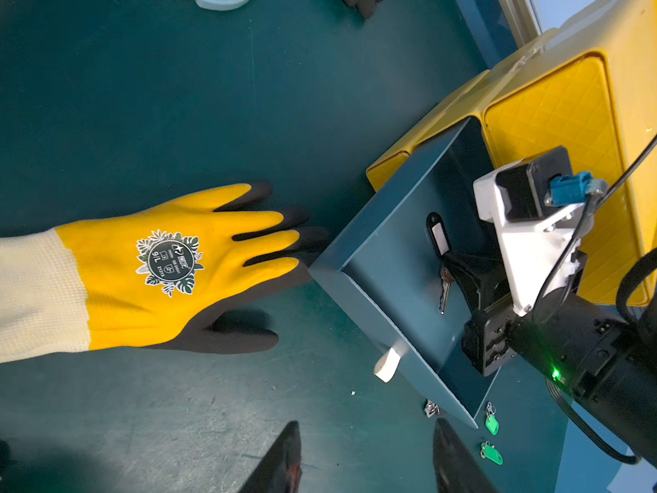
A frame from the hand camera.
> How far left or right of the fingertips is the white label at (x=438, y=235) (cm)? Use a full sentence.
I need to move sideways to line up with the white label at (x=438, y=235), and the move is 6.8 cm to the right.
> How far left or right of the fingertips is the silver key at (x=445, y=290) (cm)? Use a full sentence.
I need to move sideways to line up with the silver key at (x=445, y=290), and the move is 7.7 cm to the right.
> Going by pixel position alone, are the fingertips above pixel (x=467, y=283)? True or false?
False.
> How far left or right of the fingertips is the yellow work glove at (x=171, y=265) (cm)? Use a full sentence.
I need to move sideways to line up with the yellow work glove at (x=171, y=265), and the move is 13.7 cm to the left.
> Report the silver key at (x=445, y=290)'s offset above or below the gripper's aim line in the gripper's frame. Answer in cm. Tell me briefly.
It's 5.9 cm down.
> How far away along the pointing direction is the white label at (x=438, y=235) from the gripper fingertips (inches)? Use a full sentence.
Ignoring sideways offset, the white label at (x=438, y=235) is ahead of the fingertips along the gripper's pointing direction by 7.2 in.
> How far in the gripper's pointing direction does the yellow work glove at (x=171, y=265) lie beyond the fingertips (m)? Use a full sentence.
In the pointing direction, the distance still to close between the jaws and the yellow work glove at (x=171, y=265) is 0.109 m.
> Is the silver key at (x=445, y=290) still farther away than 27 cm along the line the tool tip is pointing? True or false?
False
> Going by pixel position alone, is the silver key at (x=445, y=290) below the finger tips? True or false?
False.
